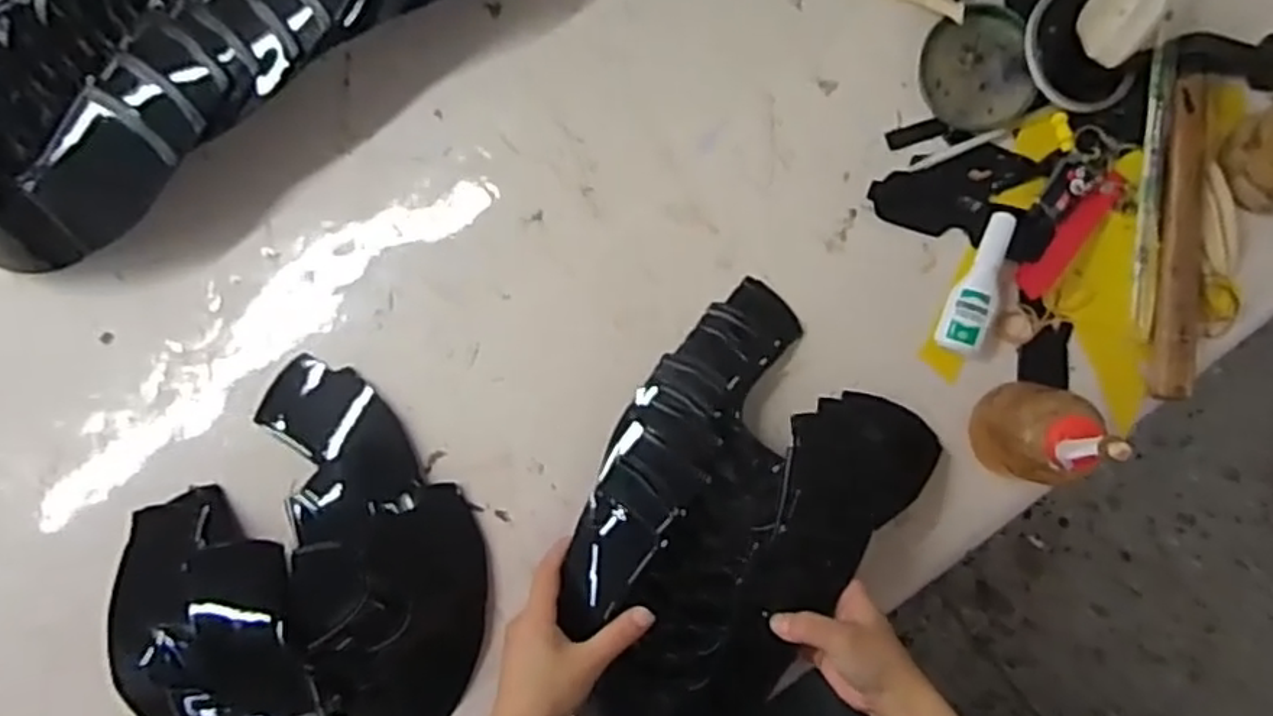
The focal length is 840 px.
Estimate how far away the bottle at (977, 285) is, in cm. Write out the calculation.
Opposite edges: (1013, 214), (953, 353)
True size ≈ 10.2 cm
Size in the image = √((1013 - 953)² + (353 - 214)²) = 151 px
Depth = focal length · true size / size in the image = 840 · 10.2 / 151 = 56.7 cm
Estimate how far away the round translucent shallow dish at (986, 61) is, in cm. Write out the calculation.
Opposite edges: (978, 4), (978, 133)
True size ≈ 8.6 cm
Size in the image = 133 - 4 = 129 px
Depth = focal length · true size / size in the image = 840 · 8.6 / 129 = 56.0 cm
